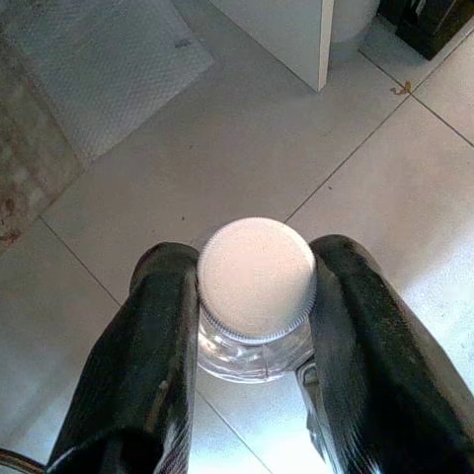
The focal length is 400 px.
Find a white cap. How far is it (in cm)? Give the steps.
Pixel: (256, 264)
Edges: (256, 217), (256, 343)
Apparent size = 343 - 217 = 126 px
Actual size ≈ 2.8 cm
Depth = focal length · actual size / apparent size = 400 · 2.8 / 126 = 8.9 cm
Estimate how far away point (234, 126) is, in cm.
66.1
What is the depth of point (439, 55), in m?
0.598
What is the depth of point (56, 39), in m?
0.726
